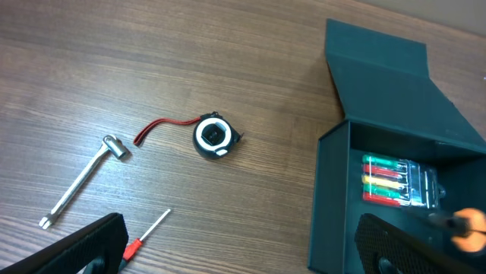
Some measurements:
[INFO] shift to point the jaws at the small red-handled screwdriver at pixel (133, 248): 13 cm to the left / 17 cm down
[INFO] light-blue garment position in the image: Not in frame
